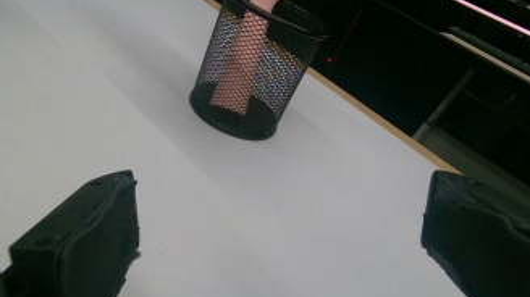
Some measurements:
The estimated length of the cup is 11.9 cm.
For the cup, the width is 7.6 cm.
